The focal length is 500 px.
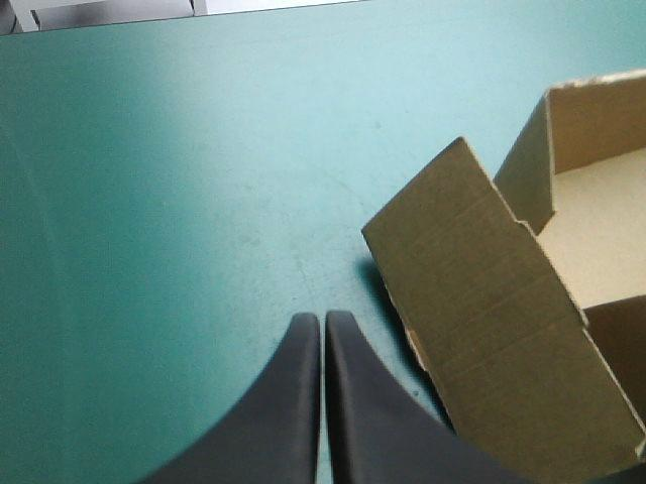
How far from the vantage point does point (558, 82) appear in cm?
49.8

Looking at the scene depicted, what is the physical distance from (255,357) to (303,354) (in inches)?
9.31

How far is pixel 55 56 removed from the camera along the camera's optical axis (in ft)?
1.650

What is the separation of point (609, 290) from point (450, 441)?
1.109 feet

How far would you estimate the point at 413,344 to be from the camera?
305mm

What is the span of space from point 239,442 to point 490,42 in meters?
0.553

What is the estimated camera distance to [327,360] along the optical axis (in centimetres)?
10.1

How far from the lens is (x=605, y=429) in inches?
8.63

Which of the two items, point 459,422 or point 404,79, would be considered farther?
point 404,79

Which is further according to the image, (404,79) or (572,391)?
(404,79)

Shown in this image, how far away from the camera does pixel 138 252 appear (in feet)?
1.195

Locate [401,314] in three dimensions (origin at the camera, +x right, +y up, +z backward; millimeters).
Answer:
(51, -60, -309)

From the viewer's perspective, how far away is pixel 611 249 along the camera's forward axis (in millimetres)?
371

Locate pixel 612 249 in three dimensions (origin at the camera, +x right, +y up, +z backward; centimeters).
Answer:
(21.6, -2.4, -37.1)

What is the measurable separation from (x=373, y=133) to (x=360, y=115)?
1.04 inches

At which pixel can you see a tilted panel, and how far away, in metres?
(495, 323), 0.259 metres

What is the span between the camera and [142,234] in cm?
37.4

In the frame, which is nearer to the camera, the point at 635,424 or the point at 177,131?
the point at 635,424
